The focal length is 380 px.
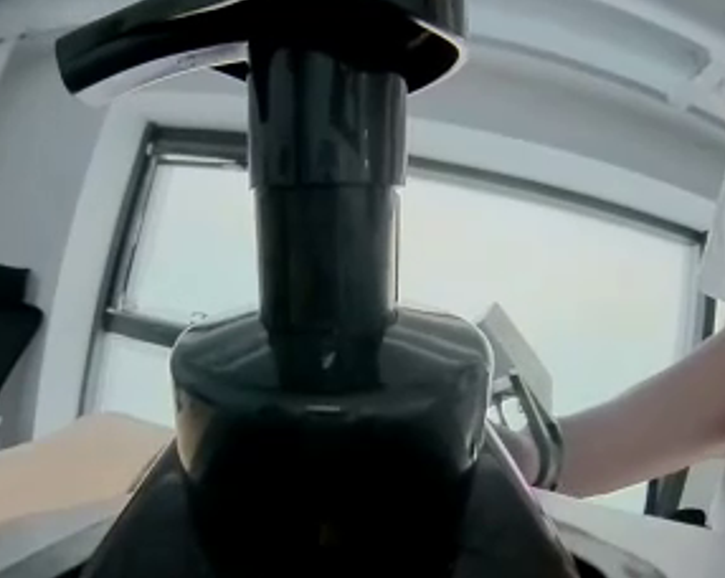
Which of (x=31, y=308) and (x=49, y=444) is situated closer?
(x=49, y=444)

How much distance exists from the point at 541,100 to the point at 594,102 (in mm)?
212

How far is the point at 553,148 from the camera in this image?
1.21 metres

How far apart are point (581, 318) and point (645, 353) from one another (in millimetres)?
357

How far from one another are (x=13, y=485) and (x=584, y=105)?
1.78 m

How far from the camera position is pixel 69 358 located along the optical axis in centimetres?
120.2

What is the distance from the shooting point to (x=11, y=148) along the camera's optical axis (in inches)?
46.17

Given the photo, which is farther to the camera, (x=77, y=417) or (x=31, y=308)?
(x=77, y=417)

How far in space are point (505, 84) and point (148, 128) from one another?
143.5 centimetres

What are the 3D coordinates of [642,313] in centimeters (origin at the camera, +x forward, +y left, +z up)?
(148.7, -120.5, -9.4)

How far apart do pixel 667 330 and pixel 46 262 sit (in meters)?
2.53

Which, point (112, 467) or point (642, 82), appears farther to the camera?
point (642, 82)

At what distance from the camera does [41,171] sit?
116.3cm

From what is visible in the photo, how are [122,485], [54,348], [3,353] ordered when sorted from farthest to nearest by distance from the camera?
1. [54,348]
2. [3,353]
3. [122,485]

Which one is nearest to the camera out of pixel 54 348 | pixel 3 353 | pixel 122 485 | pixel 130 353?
pixel 122 485

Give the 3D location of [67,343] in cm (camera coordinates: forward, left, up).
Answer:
(118.1, 110.3, -20.1)

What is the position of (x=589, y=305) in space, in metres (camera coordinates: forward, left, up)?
(1.487, -0.933, -0.062)

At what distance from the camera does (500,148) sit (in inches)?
51.02

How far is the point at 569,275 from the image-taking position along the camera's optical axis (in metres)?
1.50

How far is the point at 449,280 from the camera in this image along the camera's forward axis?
1.49m

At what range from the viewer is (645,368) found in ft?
4.81

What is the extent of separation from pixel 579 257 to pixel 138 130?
6.266 feet

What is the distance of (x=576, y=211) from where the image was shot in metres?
1.51
